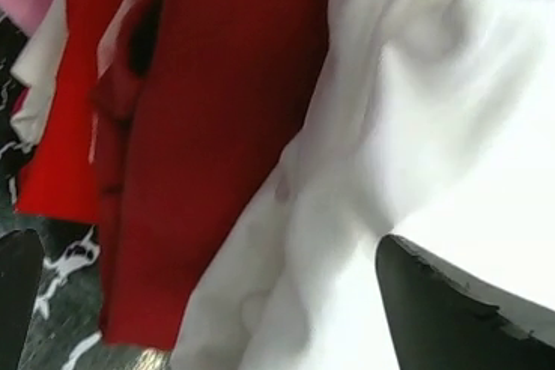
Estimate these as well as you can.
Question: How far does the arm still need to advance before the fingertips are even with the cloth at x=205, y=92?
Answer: roughly 0.049 m

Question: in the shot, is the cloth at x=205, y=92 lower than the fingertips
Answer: no

